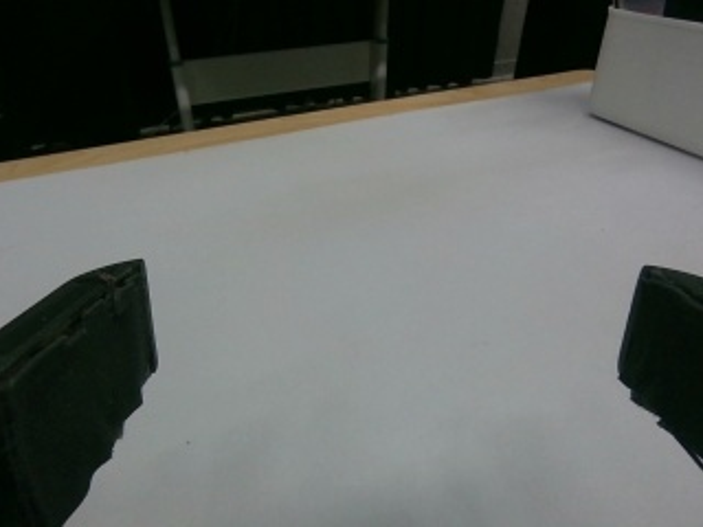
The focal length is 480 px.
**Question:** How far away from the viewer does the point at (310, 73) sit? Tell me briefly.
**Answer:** 1741mm from the camera.

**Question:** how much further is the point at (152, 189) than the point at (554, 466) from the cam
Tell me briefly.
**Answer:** by 162mm

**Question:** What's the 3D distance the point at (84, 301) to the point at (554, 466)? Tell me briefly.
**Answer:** About 166mm, straight-line.

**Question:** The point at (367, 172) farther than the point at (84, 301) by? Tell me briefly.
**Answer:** Approximately 294mm.

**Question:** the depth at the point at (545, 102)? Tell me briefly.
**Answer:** About 506mm from the camera.

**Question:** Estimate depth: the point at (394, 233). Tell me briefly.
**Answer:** Its depth is about 294mm.

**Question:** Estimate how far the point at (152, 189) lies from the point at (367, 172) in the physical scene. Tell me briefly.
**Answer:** About 158mm.

